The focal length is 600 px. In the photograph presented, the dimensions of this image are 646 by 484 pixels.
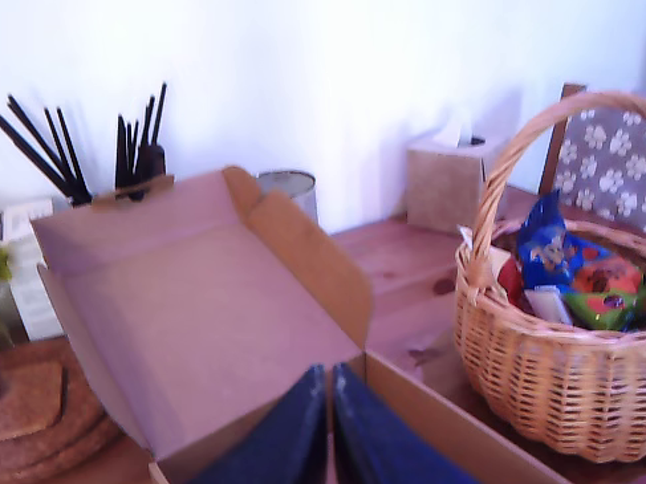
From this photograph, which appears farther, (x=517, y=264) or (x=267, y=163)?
(x=267, y=163)

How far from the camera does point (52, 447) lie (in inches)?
19.47

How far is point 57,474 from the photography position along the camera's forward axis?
49.7 cm

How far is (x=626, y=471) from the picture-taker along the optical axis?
458 mm

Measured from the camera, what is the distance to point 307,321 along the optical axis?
1.702ft

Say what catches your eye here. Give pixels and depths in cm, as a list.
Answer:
- box (204, 325): 50.4 cm

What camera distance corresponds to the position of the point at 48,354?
610 millimetres

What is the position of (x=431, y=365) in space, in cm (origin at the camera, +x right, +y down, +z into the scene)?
(10.6, 12.1, 58.7)

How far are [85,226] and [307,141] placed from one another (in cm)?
35.2

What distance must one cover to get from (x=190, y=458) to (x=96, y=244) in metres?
0.22

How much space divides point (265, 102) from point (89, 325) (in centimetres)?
38.5

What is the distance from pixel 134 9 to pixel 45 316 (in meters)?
0.34

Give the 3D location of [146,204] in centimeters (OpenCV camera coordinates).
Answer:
(-17.0, -3.6, 57.5)

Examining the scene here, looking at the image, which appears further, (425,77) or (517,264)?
(425,77)

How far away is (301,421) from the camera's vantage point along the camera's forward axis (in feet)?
0.33

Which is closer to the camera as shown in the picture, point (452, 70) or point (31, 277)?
point (31, 277)

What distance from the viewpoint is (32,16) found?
601mm

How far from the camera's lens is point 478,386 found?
0.51 meters
